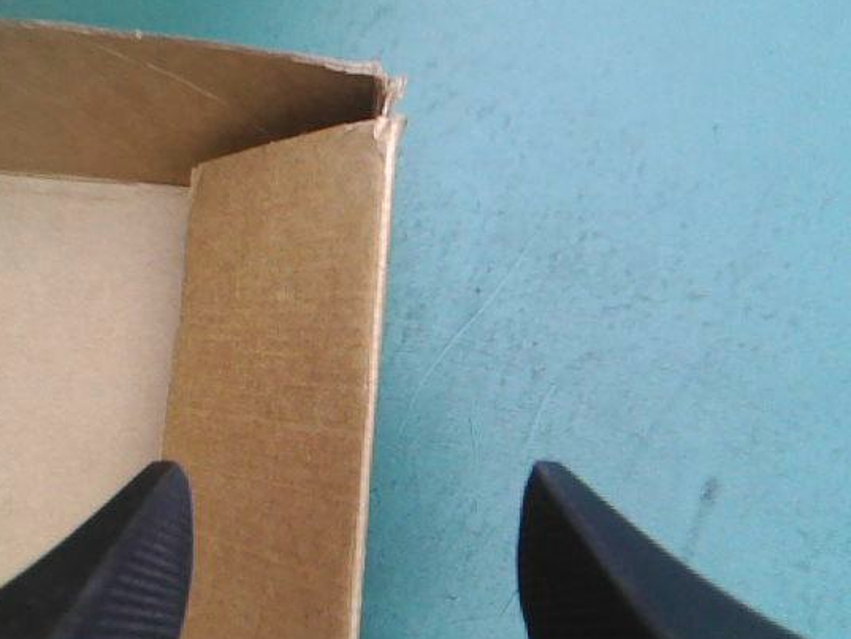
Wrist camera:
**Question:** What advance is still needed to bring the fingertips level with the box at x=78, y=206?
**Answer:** ~21.4 cm.

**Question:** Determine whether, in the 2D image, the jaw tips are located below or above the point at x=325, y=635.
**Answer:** Above.

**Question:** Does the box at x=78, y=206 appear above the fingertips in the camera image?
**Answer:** Yes.

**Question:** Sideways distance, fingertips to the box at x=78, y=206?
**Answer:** Left 11.0 cm.

